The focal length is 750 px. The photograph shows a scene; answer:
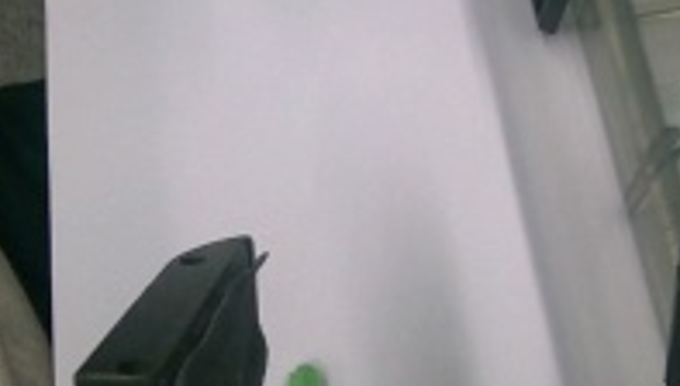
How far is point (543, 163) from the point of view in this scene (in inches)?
6.76

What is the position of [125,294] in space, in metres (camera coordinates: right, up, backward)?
(-0.049, -0.024, -0.176)

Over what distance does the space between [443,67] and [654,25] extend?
5.1 cm

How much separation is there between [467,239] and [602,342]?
0.122 feet

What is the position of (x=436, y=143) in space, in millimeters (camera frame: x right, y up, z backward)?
(23, 12, -177)

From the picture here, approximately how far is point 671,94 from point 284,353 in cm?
10.7

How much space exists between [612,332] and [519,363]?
21 millimetres

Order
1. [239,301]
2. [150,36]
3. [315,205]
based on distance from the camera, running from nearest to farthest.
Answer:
[239,301] < [315,205] < [150,36]

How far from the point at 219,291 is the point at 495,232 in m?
0.096

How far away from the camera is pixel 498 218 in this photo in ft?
0.554

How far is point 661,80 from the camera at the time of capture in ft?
0.568

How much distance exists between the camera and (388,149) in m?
0.178

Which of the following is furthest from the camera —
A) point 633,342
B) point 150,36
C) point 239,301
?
point 150,36

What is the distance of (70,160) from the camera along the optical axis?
189 millimetres

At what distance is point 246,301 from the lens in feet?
0.296

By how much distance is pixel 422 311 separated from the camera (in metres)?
0.164

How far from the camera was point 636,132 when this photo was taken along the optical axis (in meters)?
0.135

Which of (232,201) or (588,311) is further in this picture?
(232,201)

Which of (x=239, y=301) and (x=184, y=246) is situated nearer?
(x=239, y=301)

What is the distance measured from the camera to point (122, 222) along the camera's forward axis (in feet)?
0.598

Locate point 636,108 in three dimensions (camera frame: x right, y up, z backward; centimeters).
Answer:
(5.4, 1.5, -13.4)

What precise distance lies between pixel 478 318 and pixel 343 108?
0.060 m
